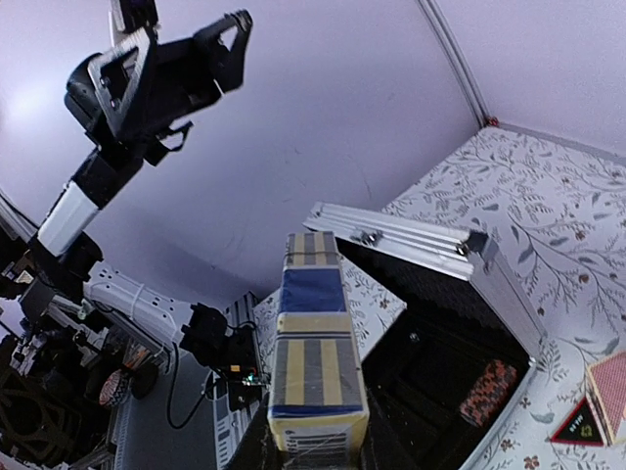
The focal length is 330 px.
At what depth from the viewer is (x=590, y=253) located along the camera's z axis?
0.338 meters

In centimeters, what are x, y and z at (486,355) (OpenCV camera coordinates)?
(19.1, 13.6, 32.0)

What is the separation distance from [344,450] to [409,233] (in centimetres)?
17.7

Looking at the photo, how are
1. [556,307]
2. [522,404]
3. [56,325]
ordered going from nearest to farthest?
[522,404], [556,307], [56,325]

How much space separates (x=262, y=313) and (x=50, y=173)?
0.570 m

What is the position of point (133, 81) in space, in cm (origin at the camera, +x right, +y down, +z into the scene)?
(-12.1, -10.1, 18.5)

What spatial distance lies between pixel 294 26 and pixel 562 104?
0.542 metres

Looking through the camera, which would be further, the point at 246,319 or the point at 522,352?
the point at 246,319

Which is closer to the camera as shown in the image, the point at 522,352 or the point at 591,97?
the point at 522,352

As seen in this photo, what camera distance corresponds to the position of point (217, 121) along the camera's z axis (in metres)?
0.626

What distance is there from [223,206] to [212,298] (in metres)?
0.241

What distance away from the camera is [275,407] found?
0.062m

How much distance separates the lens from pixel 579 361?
10.45 inches

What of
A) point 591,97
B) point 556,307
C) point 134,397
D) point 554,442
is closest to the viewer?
point 554,442

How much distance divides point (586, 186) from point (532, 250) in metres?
0.155

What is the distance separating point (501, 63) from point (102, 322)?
1578 mm

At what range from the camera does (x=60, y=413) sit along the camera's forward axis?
71.58 inches

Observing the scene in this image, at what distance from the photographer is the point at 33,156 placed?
534 mm

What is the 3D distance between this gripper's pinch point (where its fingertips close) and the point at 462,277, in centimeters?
12.4

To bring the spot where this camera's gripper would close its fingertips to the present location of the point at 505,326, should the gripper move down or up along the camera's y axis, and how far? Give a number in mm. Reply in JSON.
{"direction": "down", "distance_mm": 22}

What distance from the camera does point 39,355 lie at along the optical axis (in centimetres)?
249.6

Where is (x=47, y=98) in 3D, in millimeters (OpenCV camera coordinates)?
(-554, -279, 498)

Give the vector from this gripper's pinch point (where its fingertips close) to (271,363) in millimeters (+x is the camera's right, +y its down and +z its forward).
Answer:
(-80, 183, 476)

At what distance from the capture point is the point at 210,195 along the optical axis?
68.5cm

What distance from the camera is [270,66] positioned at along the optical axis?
1.982 ft

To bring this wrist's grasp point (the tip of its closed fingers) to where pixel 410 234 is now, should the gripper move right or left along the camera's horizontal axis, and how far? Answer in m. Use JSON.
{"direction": "right", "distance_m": 0.065}

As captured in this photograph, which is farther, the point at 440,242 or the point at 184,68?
the point at 184,68
